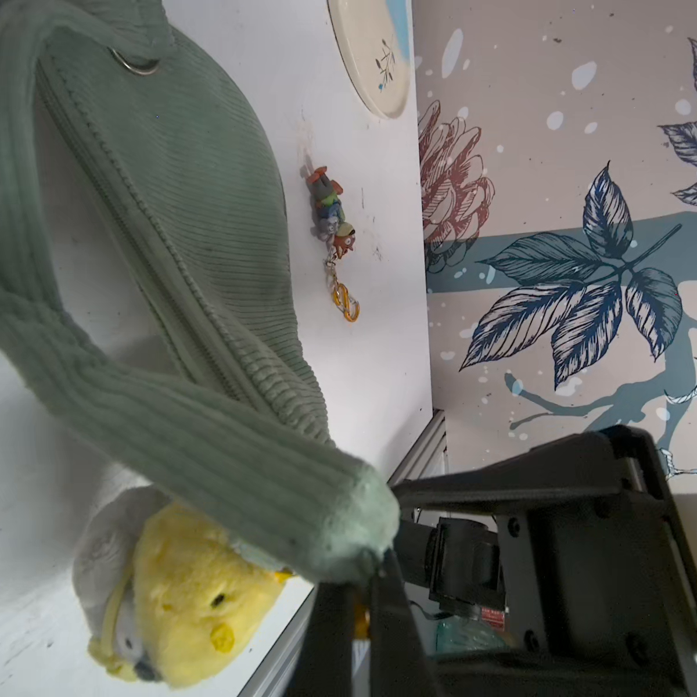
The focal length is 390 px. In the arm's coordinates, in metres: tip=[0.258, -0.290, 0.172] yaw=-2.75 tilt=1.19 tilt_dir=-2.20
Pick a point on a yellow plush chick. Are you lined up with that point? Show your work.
Yellow plush chick: at (187, 591)
Spot straight below the gripper: (17, 478)
Offset right in the picture ≈ 0.003 m
Offset up in the picture ≈ -0.023 m
Picture right, in the arm's axes = (cos(yaw), sin(yaw)) = (cos(-2.75), sin(-2.75)) = (-0.924, -0.382)
Picture up, in the arm's axes = (-sin(yaw), cos(yaw)) = (0.382, -0.924)
Move = offset right * picture right + offset up * picture up = 0.003 * (-0.924, -0.382) + (-0.023) * (0.382, -0.924) = (-0.012, 0.020) m
New position = tip + move = (0.258, -0.290) + (-0.012, 0.020) = (0.246, -0.270) m
Length of the move = sqrt((-0.012)^2 + 0.020^2) = 0.023 m
Lined up (within 0.02 m)? 0.023 >= 0.02, so no
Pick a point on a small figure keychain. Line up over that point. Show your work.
Small figure keychain: at (332, 223)
Spot straight below the gripper: (17, 478)
Offset right in the picture ≈ 0.225 m
Offset up in the picture ≈ 0.162 m
Picture right, in the arm's axes = (cos(yaw), sin(yaw)) = (cos(-2.75), sin(-2.75)) = (-0.924, -0.382)
Picture up, in the arm's axes = (-sin(yaw), cos(yaw)) = (0.382, -0.924)
Move = offset right * picture right + offset up * picture up = 0.225 * (-0.924, -0.382) + 0.162 * (0.382, -0.924) = (-0.146, -0.236) m
New position = tip + move = (0.258, -0.290) + (-0.146, -0.236) = (0.112, -0.526) m
Length of the move = sqrt((-0.146)^2 + (-0.236)^2) = 0.278 m
Lined up already (within 0.02 m)? 0.278 >= 0.02, so no
